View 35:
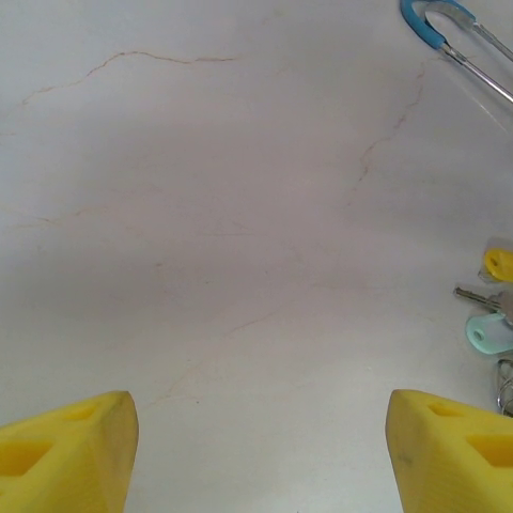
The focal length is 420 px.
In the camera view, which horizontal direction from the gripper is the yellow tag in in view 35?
Right.
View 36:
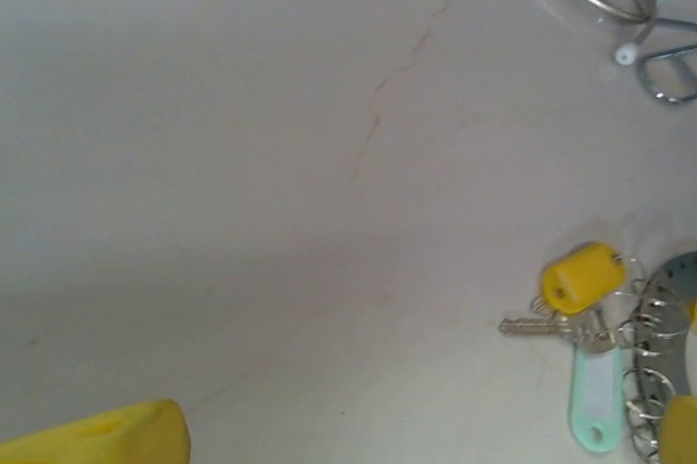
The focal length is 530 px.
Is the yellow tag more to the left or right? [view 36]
Right.
